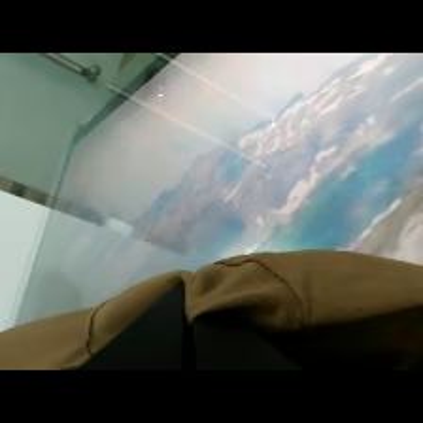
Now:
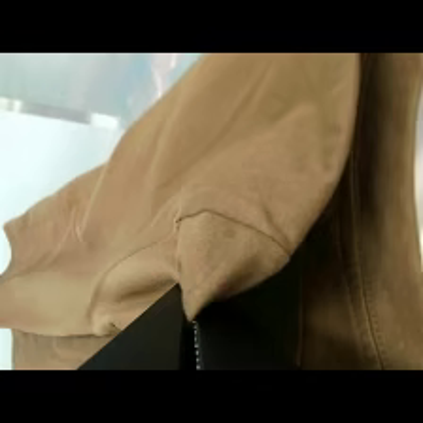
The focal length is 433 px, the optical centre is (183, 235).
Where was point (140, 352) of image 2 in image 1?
on the gripper
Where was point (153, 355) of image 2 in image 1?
on the gripper
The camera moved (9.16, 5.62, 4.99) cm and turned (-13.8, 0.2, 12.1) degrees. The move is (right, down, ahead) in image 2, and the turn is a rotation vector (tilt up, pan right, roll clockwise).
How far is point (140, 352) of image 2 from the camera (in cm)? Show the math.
Match in image 1: it moves with the camera, so can't triangulate
Depth ~ 12.9 cm
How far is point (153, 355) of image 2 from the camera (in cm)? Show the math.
Match in image 1: it moves with the camera, so can't triangulate
Depth ~ 12.9 cm
